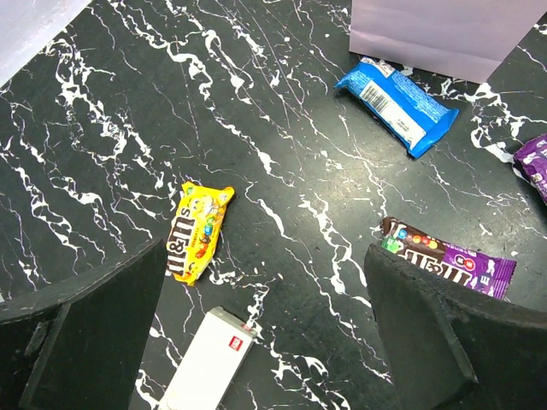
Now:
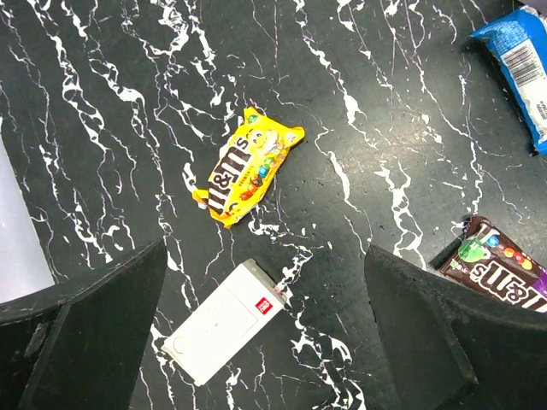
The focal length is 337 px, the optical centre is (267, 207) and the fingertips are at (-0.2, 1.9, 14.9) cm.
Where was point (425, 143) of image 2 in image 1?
[330, 172]
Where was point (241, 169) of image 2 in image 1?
[189, 233]
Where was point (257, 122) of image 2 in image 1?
[193, 192]
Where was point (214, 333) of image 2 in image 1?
[200, 380]
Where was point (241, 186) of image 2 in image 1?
[194, 247]
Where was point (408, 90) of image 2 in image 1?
[305, 136]
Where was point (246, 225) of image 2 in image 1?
[208, 279]
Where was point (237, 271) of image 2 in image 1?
[205, 319]
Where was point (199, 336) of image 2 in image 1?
[187, 388]
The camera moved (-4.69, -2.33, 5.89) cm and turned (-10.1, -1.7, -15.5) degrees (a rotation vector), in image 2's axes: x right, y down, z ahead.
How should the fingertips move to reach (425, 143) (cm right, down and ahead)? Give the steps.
Same point in image 1: (330, 172)
Lens distortion: small
With the camera's turn undone = (330, 172) rotated by (10.1, 1.7, 15.5) degrees = (358, 131)
Disparity in x = 358 - 425 = -67 px
Pixels from centre = 358 - 267 = 91 px
Depth = (focal length · move right - pixels from centre · move ahead) / disparity = (337 · (-4.69) - 91 · 5.89) / (-67) = (-1580.53 - 535.99) / (-67) = -2116.52 / (-67) = 31.6 cm
Right of the camera ≈ 15.0 cm
Down from the camera ≈ -6.0 cm
From the fingertips = (right, down, depth) - fingertips = (15.0, -6.0, 31.6) - (-0.2, 1.9, 14.9) = (15.2, -7.9, 16.7) cm
Between the fingers? no
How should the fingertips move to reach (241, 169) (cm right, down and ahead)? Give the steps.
Same point in image 1: (189, 233)
Lens distortion: small
With the camera's turn undone = (189, 233) rotated by (10.1, 1.7, 15.5) degrees = (203, 154)
Disparity in x = 203 - 241 = -38 px
Pixels from centre = 203 - 267 = -64 px
Depth = (focal length · move right - pixels from centre · move ahead) / disparity = (337 · (-4.69) - (-64) · 5.89) / (-38) = (-1580.53 - (-376.96)) / (-38) = -1203.57 / (-38) = 31.7 cm
Right of the camera = (x - centre x) · depth / focal length = (241 - 267) · 31.7 / 337 = -2.4 cm
Down from the camera = (y - centre y) · depth / focal length = (169 - 207) · 31.7 / 337 = -3.6 cm
From the fingertips = (right, down, depth) - fingertips = (-2.4, -3.6, 31.7) - (-0.2, 1.9, 14.9) = (-2.2, -5.5, 16.8) cm
Between the fingers? no
